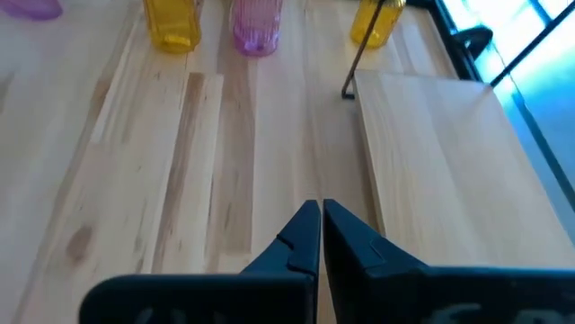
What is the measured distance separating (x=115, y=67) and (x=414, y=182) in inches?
14.95

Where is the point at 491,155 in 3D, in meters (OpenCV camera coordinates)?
(0.229, -0.008, 0.334)

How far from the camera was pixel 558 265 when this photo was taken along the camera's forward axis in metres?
0.278

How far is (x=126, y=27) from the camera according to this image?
1.313ft

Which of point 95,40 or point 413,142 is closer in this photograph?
point 413,142

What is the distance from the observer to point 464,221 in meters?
0.286

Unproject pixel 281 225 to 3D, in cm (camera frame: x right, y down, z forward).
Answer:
(-1.2, 6.4, 29.9)

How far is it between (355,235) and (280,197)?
0.793ft

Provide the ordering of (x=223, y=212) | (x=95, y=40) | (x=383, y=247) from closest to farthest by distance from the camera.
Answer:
(x=383, y=247) < (x=223, y=212) < (x=95, y=40)

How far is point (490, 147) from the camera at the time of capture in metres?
0.340

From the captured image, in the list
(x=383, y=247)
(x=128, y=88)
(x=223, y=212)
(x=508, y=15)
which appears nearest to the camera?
(x=383, y=247)

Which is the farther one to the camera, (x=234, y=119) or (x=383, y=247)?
(x=234, y=119)

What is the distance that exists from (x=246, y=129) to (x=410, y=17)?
39.4cm

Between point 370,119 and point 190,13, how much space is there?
25.9 cm

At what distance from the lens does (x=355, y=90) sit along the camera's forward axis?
356 millimetres

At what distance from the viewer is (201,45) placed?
0.407 m

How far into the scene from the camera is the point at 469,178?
31.3 centimetres

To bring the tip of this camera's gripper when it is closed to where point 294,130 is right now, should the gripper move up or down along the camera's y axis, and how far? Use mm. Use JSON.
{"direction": "up", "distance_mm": 57}

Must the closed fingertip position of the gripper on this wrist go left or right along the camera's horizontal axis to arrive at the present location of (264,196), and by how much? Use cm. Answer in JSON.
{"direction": "left", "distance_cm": 4.1}

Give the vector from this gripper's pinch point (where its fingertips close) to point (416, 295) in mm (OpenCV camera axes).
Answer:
(6, -1, -71)

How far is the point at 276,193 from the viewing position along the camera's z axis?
0.316 metres

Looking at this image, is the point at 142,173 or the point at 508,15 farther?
the point at 508,15

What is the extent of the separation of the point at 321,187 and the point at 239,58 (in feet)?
0.718

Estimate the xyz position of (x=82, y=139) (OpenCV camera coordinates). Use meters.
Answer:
(-0.226, -0.025, 0.309)

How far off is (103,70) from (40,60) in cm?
7.2

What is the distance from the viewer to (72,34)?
37.8 cm

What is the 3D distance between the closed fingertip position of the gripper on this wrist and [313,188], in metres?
0.217
